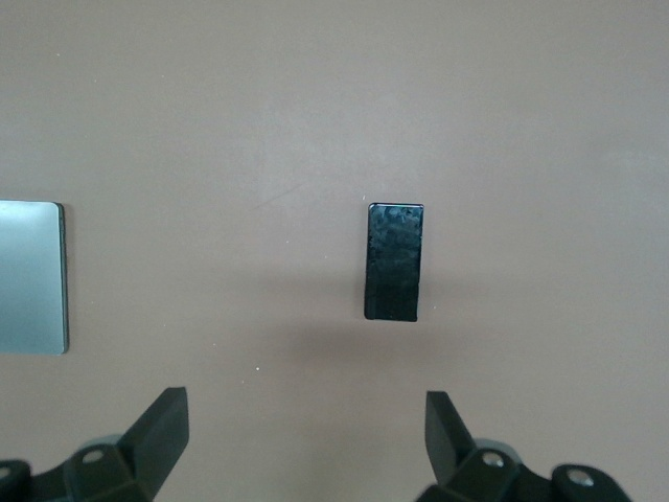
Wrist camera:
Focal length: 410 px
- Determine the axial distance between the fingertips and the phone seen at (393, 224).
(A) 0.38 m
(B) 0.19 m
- A
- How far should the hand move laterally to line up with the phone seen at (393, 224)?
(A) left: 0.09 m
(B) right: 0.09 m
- B
